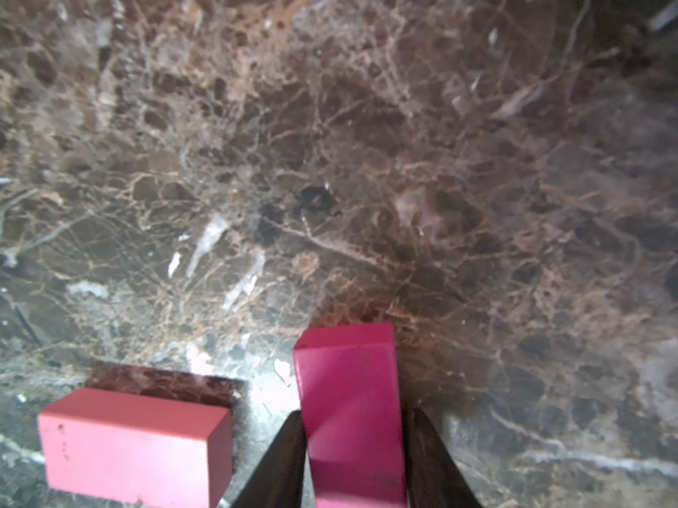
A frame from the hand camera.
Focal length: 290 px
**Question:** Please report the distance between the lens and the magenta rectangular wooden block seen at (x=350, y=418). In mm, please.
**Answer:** 79

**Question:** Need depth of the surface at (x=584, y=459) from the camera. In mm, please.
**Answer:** 87

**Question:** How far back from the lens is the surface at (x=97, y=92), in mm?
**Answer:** 94

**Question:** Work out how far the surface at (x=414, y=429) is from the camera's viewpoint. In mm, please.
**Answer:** 80

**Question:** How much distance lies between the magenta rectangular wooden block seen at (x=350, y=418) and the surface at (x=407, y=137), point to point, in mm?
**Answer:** 76

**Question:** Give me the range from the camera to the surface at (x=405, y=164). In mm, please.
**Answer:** 82

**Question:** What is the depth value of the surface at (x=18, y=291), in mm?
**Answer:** 111

